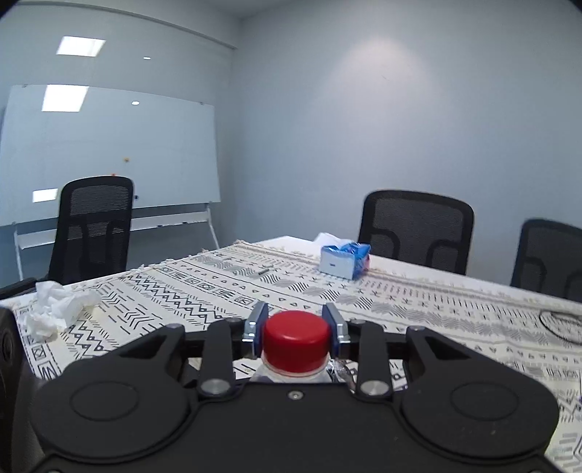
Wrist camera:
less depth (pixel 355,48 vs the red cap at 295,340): the red cap at 295,340
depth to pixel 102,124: 1.4 m
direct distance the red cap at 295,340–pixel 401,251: 1.0 m
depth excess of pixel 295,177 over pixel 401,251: 1.0 m
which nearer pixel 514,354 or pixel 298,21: pixel 514,354
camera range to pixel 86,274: 0.9 m
